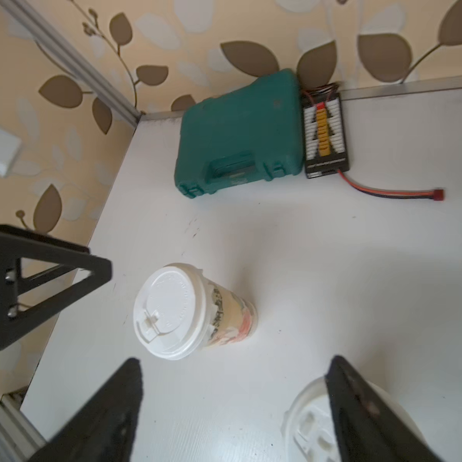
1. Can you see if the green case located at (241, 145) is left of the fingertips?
No.
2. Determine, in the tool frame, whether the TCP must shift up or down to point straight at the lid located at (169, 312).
Down.
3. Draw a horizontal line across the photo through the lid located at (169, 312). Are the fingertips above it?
No.
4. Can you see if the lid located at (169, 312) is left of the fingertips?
Yes.
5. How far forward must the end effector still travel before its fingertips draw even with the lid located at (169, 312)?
About 14.1 cm.
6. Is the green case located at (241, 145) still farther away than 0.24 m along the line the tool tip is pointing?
Yes.
